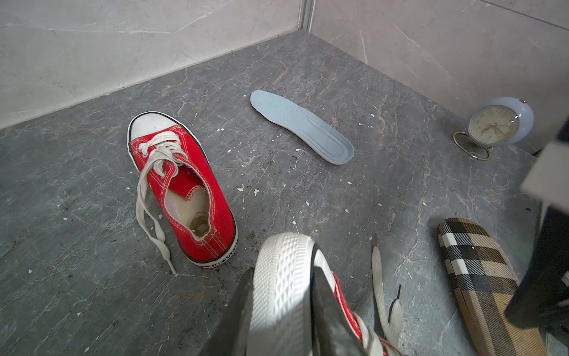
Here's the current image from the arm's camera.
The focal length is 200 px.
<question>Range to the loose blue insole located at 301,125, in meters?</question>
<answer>That's 0.387 m.</answer>
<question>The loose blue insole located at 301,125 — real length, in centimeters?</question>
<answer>Somewhere around 24.0 cm.</answer>
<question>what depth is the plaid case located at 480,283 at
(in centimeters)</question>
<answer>About 23.4 cm from the camera.</answer>
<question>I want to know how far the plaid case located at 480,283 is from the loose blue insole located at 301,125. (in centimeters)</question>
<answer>32.3 cm or so.</answer>
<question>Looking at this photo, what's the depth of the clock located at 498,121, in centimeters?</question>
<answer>About 36.7 cm.</answer>
